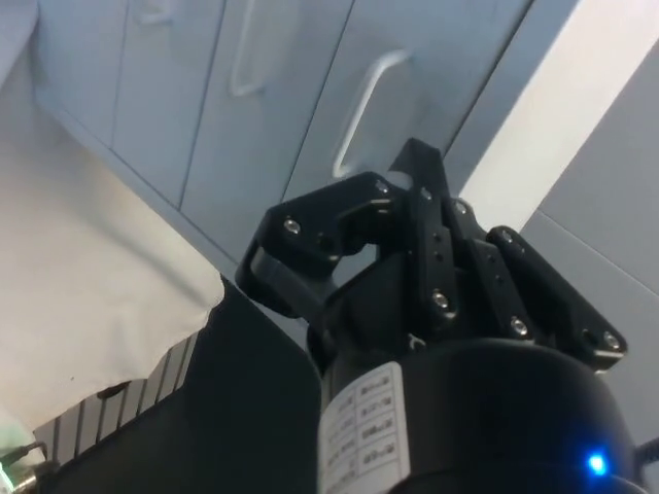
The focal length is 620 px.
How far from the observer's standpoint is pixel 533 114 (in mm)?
298

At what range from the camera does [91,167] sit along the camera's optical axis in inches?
23.72

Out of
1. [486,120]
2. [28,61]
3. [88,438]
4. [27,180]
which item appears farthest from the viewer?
[88,438]

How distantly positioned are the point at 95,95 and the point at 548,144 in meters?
0.316

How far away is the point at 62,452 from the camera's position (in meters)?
0.981

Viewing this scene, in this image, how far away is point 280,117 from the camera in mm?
350

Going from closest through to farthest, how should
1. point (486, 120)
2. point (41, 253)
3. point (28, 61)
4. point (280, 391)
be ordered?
point (486, 120) < point (28, 61) < point (41, 253) < point (280, 391)

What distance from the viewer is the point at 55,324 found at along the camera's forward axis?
2.420 feet

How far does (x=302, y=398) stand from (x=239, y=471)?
17.2 cm

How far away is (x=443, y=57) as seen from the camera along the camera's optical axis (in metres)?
0.271

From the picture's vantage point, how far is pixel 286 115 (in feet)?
1.136

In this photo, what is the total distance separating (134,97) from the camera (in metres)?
0.430

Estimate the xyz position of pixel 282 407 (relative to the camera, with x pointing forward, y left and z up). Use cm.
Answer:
(117.8, 9.2, -28.0)

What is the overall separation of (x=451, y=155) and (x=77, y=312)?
600 millimetres

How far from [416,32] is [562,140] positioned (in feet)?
0.612

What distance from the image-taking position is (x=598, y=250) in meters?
1.233

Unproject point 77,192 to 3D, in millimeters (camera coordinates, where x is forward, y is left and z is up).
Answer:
(614, 247, 64)

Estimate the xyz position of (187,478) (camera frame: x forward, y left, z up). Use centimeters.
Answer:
(109.4, 24.9, -38.2)

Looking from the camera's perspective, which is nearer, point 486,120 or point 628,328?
point 486,120

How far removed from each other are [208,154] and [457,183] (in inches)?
7.16

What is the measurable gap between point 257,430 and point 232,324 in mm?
200

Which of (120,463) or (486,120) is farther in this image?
(120,463)

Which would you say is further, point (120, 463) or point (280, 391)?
point (280, 391)
